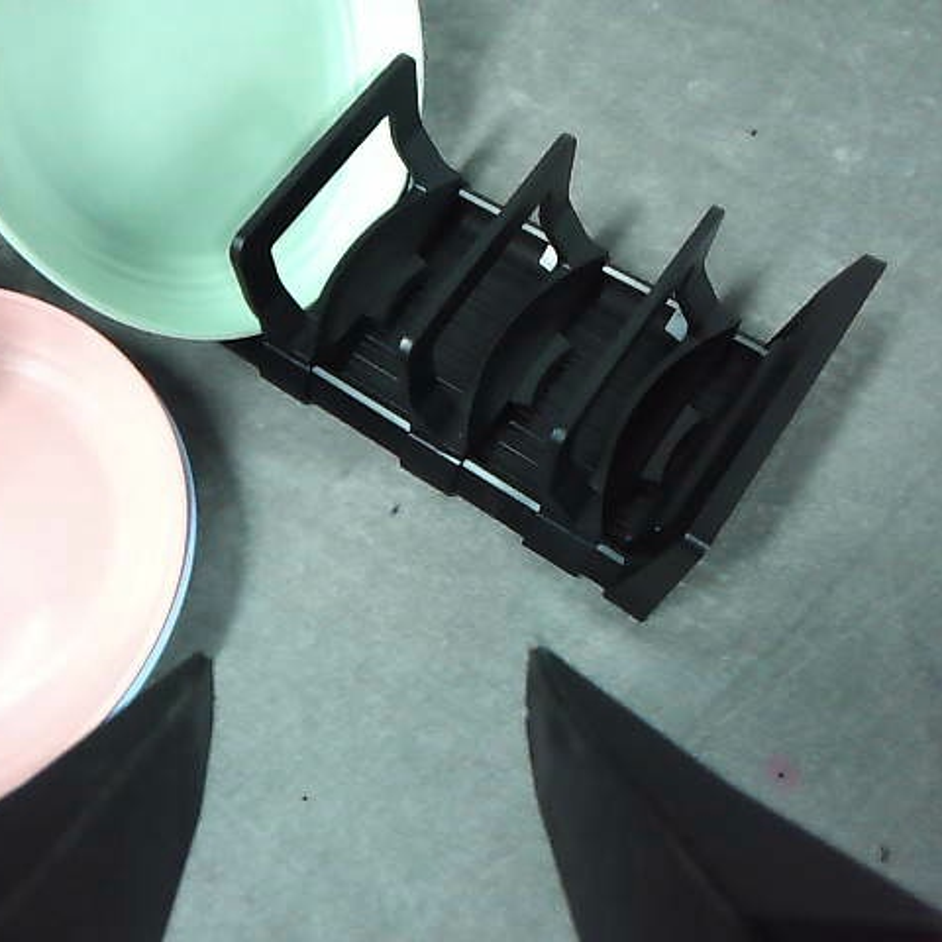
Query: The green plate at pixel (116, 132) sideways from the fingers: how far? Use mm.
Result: 88 millimetres to the left
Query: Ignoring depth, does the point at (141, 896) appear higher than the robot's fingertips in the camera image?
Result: no
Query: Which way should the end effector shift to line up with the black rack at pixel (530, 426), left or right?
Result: right
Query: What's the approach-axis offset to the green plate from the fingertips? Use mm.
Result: 232 millimetres
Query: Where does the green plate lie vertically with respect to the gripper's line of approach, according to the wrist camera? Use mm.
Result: 69 millimetres up
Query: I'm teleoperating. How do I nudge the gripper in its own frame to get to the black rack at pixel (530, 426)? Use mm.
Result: 63 millimetres to the right, 35 millimetres down and 217 millimetres forward
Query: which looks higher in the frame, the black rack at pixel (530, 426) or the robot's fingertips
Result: the black rack at pixel (530, 426)
